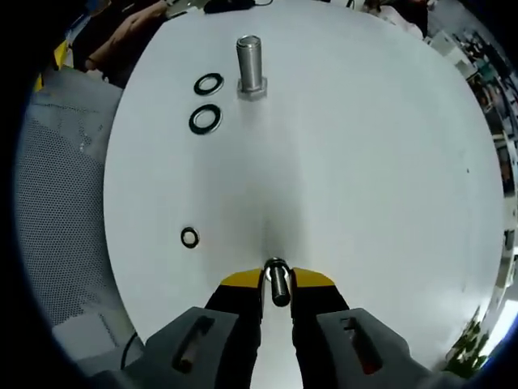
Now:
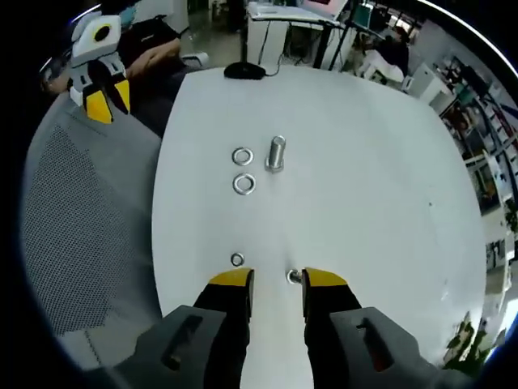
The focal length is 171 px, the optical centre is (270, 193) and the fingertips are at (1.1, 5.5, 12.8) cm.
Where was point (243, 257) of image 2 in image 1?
[198, 234]
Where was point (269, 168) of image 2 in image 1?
[244, 93]
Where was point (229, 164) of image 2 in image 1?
[189, 95]
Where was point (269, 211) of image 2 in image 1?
[240, 157]
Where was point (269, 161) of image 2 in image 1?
[243, 80]
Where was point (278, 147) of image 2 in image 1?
[250, 49]
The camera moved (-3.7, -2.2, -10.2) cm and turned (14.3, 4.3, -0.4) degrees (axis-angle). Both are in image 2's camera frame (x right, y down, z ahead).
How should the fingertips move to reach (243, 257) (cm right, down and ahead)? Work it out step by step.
Same point in image 1: (198, 234)
Lens distortion: small
With the camera's turn undone = (198, 234) rotated by (-14.3, -4.3, 0.4) degrees = (174, 285)
Parallax in x = 174 - 243 = -69 px
Pixels from centre = 174 - 270 = -96 px
Depth = (focal length * move right - pixels from centre * move ahead) / parallax = (171 * (-3.7) - (-96) * (-10.2)) / (-69) = (-632.7 - 979.2) / (-69) = -1611.9 / (-69) = 23.4 cm
Right of the camera ≈ -3.9 cm
Down from the camera ≈ 9.2 cm
Offset = (right, down, depth) - fingertips = (-3.9, 9.2, 23.4) - (1.1, 5.5, 12.8) = (-5.0, 3.7, 10.6) cm
Between the fingers? no
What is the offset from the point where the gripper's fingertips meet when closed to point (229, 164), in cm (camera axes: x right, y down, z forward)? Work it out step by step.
Same point in image 1: (189, 95)
Lens distortion: too large to triangulate
Estimated depth ≈ 27.8 cm
Right of the camera ≈ -6.9 cm
Down from the camera ≈ -5.0 cm
Offset = (right, down, depth) - fingertips = (-6.9, -5.0, 27.8) - (1.1, 5.5, 12.8) = (-8.0, -10.5, 15.0) cm
Between the fingers? no
